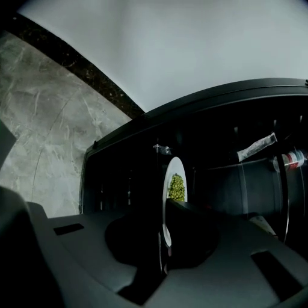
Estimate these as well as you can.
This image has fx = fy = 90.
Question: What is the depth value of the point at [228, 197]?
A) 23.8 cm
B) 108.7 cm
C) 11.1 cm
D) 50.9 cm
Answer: A

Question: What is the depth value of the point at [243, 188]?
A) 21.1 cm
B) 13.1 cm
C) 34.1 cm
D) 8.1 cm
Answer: A

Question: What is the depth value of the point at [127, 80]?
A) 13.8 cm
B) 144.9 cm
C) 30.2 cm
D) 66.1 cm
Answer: C

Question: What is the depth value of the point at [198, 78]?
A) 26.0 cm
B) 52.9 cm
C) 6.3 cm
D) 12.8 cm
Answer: A

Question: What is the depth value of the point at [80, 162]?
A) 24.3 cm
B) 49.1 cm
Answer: A

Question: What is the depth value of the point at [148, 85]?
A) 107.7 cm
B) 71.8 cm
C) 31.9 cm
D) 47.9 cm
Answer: C

